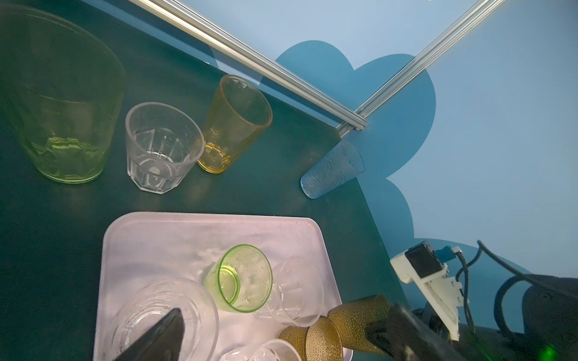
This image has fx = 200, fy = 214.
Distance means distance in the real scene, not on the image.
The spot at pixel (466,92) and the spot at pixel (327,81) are 15 inches apart.
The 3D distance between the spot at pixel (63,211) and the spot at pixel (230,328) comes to 9 inches.
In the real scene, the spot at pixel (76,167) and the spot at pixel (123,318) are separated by 6 inches, point to point.
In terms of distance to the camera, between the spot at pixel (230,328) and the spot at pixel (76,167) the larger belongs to the spot at pixel (230,328).
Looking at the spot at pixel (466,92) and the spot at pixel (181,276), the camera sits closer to the spot at pixel (181,276).
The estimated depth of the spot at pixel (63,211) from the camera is 8 inches.
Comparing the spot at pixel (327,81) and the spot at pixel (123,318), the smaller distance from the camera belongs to the spot at pixel (123,318).
